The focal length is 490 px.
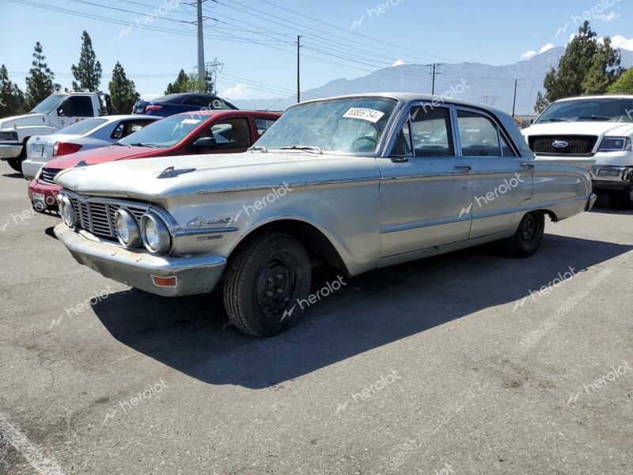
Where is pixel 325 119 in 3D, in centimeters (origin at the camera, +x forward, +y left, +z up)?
(431, -8, 103)

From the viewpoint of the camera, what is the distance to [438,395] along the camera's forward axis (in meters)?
2.72

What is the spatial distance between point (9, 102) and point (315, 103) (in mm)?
54043

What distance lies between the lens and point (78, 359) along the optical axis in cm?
309

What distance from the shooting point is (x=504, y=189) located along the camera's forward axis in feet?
16.3

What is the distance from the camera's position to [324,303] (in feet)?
13.5

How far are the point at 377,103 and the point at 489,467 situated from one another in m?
2.98

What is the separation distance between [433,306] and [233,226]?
1.91 m

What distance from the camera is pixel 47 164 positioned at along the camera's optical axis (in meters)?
6.39

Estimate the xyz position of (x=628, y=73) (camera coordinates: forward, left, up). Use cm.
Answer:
(3666, -2319, 1220)

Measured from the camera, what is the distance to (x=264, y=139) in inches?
181

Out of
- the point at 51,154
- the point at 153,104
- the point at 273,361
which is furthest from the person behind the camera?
the point at 153,104

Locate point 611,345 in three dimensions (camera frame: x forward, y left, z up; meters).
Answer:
(3.39, -2.03, -0.74)

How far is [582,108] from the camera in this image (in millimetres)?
9828

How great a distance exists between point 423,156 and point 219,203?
6.66ft

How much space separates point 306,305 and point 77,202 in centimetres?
184

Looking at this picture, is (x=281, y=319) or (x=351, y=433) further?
(x=281, y=319)

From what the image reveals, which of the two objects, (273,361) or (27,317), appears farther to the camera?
(27,317)

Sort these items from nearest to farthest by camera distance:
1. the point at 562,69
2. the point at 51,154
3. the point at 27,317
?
1. the point at 27,317
2. the point at 51,154
3. the point at 562,69

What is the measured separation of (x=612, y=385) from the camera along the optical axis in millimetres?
2873

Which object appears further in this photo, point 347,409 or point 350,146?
point 350,146

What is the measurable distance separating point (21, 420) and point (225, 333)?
1.34m

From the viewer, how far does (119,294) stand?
4.26m
